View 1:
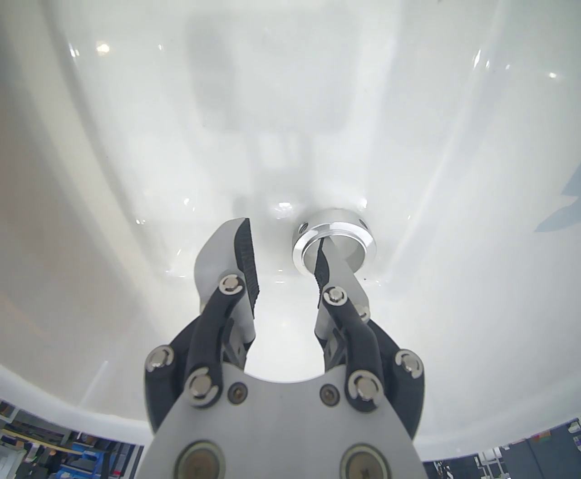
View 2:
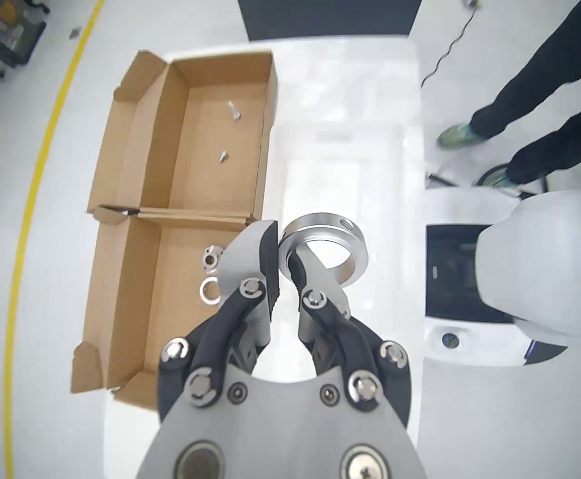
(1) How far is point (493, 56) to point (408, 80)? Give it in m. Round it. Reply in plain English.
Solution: Around 1.41 metres, point to point.
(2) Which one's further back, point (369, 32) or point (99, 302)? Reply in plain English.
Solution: It's point (369, 32).
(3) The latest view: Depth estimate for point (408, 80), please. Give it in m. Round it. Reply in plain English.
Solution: 0.41 metres, roughly.
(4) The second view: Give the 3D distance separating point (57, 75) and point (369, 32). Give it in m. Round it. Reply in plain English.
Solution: Somewhere around 2.26 metres.
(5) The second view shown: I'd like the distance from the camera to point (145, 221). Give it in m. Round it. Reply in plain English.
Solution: 0.41 metres, roughly.
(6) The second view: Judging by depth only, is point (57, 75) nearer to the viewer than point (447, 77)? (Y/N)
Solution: N.
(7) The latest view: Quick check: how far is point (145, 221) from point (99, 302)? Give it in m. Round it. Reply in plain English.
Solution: Close to 0.29 metres.
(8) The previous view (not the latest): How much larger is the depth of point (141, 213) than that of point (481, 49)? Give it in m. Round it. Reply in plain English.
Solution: Point (141, 213) is 0.05 metres farther back.
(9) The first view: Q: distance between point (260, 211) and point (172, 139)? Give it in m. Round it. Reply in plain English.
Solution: ~0.06 metres
